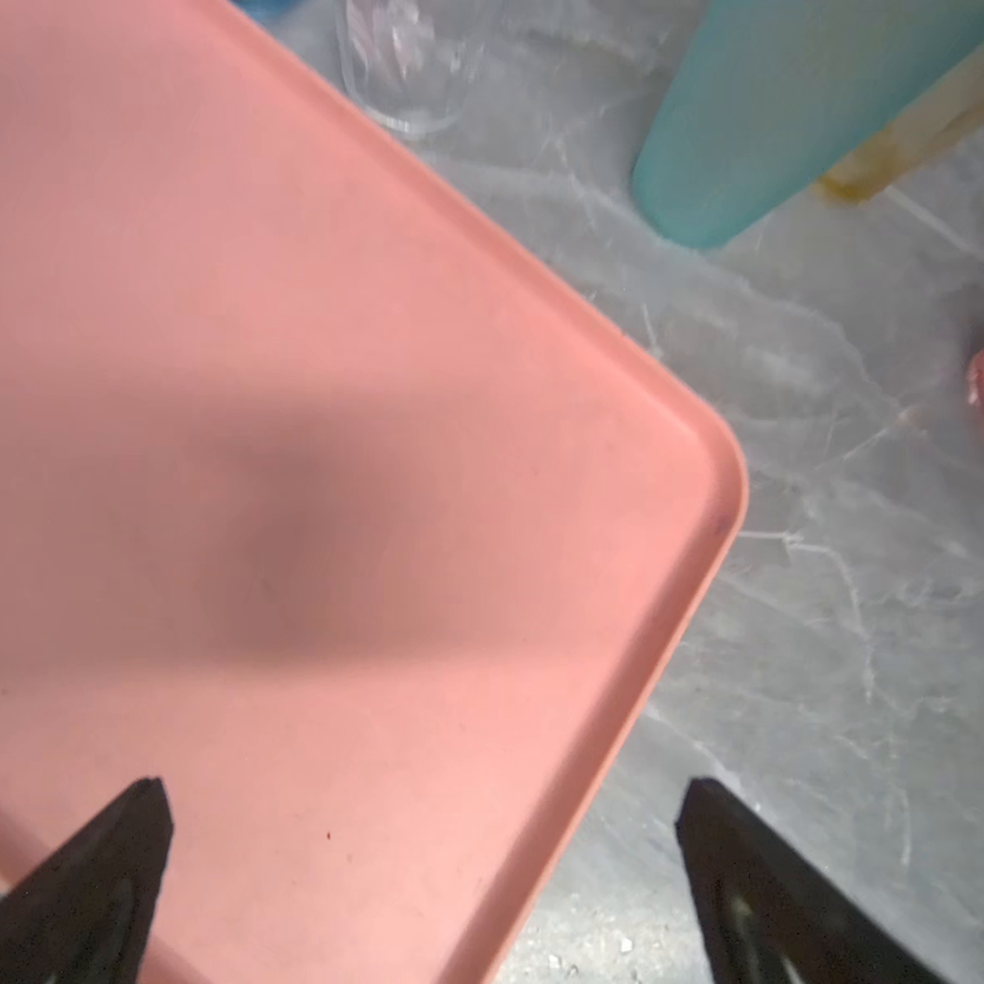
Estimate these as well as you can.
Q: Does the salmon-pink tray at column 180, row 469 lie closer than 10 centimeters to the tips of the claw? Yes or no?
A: No
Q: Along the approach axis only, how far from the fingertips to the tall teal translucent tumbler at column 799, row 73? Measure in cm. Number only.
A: 15.1
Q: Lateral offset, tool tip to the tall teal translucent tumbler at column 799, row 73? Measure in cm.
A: 11.6 to the right
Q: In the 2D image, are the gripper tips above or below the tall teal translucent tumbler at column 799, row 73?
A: Below
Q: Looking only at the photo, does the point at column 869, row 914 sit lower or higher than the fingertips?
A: Lower
